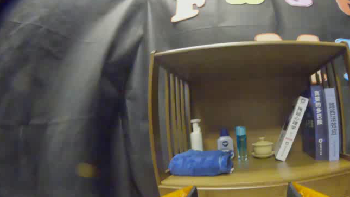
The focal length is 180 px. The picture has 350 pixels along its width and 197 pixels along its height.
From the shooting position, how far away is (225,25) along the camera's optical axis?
3.005 ft

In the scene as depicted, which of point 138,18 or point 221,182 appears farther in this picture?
point 138,18

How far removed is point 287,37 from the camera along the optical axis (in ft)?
2.51

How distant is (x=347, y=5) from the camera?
2.123 feet

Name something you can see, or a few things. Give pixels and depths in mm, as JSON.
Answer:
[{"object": "lidded cup", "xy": [263, 147], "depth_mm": 550}, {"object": "rolled blue cloth", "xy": [200, 162], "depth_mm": 441}, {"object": "pump bottle", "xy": [196, 135], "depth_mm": 652}, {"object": "small white bottle", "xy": [225, 140], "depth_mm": 642}]

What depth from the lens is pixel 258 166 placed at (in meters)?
0.46

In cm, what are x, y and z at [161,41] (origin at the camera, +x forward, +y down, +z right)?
(102.4, -38.9, -10.3)

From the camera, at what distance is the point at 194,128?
0.67 m

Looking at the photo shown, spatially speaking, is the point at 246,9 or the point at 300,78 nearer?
the point at 300,78

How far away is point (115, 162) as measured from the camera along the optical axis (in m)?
0.78

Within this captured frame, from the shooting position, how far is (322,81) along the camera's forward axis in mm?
473

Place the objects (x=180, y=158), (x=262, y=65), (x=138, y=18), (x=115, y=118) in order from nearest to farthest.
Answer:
(x=180, y=158) < (x=262, y=65) < (x=115, y=118) < (x=138, y=18)

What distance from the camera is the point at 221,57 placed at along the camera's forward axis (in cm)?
50.8

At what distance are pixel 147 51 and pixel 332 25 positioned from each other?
44.09 inches

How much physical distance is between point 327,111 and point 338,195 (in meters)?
0.29

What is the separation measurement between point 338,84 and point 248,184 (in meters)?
0.45

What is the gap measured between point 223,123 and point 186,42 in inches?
22.20

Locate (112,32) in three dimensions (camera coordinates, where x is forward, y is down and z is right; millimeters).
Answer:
(856, -399, -371)
